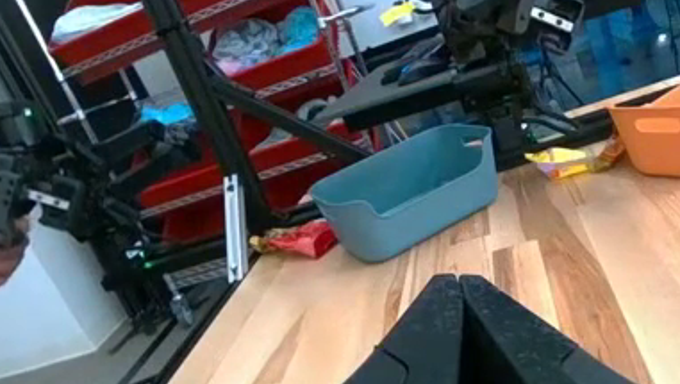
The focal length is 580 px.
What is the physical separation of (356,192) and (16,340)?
2773 mm

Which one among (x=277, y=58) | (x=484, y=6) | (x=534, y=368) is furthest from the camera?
(x=277, y=58)

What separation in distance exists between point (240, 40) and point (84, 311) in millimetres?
1510

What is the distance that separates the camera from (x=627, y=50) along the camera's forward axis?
2.90 m

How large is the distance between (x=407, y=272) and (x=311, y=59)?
69.13 inches

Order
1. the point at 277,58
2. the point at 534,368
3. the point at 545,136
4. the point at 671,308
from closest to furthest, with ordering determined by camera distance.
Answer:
1. the point at 534,368
2. the point at 671,308
3. the point at 545,136
4. the point at 277,58

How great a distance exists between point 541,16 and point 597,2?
0.50m

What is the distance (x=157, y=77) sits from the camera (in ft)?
9.75

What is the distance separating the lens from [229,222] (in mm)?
782

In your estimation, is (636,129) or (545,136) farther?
(545,136)

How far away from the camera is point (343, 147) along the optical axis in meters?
0.76

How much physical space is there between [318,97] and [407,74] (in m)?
1.12

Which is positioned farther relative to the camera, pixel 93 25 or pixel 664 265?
pixel 93 25

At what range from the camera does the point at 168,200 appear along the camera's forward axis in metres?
2.59

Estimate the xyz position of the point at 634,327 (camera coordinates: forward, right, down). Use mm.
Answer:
(358, 192, 88)

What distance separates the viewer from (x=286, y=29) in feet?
7.57

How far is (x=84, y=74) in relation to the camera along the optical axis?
2.54 metres

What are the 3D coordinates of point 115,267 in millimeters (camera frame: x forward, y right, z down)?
(904, -331, 112)

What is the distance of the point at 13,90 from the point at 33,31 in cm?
26.1

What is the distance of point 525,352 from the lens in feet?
0.23

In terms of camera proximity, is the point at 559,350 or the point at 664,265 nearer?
the point at 559,350

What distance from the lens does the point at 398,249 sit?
0.61 m

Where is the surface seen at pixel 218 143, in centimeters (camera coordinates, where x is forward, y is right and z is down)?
(78.3, -15.5, -6.3)
